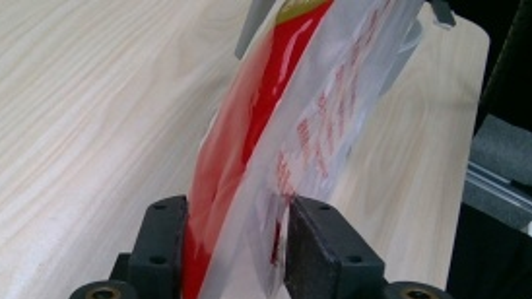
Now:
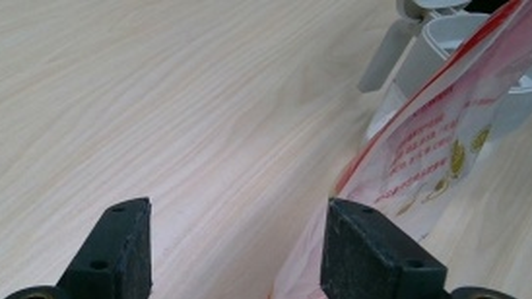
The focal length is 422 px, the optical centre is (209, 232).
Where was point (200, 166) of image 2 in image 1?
[73, 160]
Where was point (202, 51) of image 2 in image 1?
[64, 24]
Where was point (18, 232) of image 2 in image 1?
out of view
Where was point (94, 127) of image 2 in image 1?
out of view
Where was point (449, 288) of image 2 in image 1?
hidden
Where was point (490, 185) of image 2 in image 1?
[372, 144]
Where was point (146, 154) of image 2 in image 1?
[7, 154]
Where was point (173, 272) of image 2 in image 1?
[53, 289]
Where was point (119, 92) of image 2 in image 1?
out of view
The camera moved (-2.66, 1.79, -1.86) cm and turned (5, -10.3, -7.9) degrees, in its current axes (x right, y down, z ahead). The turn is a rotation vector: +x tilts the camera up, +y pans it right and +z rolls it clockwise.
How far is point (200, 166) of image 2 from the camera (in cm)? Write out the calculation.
Match in image 1: (73, 160)
Lens distortion: small
Without the rotation = (73, 160) rotated by (-5, 10.3, 7.9) degrees = (162, 187)
Shift in x = 162 - 200 = -38 px
Pixels from centre = 162 - 209 = -47 px
Depth = (focal length * move right - pixels from centre * move ahead) / shift = (422 * (-2.66) - (-47) * (-1.86)) / (-38) = (-1122.52 - 87.42) / (-38) = -1209.94 / (-38) = 31.8 cm
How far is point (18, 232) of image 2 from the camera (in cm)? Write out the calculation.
Match in image 1: out of view, so can't triangulate
Estimated depth: about 26.0 cm
